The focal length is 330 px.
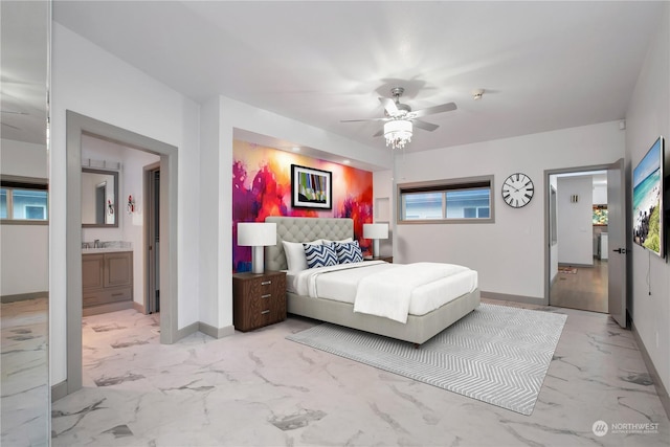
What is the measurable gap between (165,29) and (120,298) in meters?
4.03

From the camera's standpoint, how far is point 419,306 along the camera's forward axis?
3.21m

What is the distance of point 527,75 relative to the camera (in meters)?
3.21

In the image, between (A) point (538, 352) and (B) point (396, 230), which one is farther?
(B) point (396, 230)

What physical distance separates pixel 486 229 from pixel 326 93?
3744 mm

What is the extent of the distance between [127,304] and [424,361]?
4379 millimetres

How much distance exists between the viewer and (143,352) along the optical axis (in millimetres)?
3232

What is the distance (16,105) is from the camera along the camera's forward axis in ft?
4.73

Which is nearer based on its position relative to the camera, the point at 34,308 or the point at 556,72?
the point at 34,308

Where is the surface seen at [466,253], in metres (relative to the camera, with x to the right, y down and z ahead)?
(2.36, 0.55, 5.88)

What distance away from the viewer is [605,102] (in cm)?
388

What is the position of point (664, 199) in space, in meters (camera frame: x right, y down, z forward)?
(2.10, -0.15, 2.09)

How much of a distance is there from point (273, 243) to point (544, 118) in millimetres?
4025

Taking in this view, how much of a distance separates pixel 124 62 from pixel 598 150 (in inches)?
235

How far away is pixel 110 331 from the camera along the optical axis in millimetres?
3867

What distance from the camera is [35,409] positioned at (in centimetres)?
157

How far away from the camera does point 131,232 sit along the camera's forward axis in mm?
4992

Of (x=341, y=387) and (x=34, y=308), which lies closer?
(x=34, y=308)

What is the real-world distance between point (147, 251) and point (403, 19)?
14.0 ft

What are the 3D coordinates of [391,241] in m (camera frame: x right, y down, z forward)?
(1.15, 0.36, 6.71)

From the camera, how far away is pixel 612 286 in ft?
13.7

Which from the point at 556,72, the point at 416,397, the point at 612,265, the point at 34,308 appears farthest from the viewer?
the point at 612,265

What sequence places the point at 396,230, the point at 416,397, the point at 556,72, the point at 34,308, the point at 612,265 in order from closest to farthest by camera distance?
the point at 34,308 → the point at 416,397 → the point at 556,72 → the point at 612,265 → the point at 396,230
